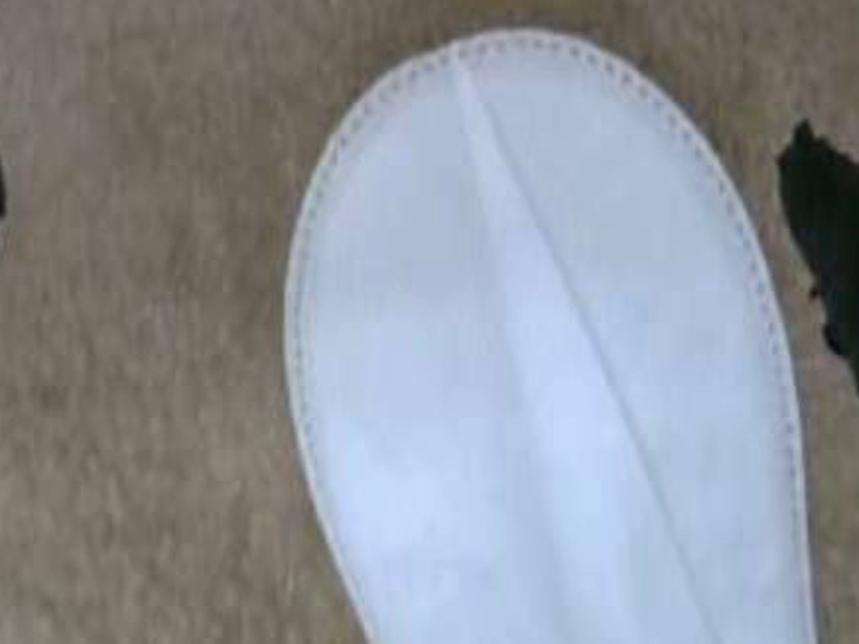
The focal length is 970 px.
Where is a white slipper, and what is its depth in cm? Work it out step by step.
Location: (544, 400)
Opposite edges: (302, 447), (795, 405)
Apparent size = √((795 - 302)² + (447 - 405)²) = 495 px
Physical size ≈ 11.5 cm
Distance = focal length · physical size / apparent size = 970 · 11.5 / 495 = 22.5 cm
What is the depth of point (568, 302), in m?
0.218
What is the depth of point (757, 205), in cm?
21.5
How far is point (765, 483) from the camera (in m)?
0.220
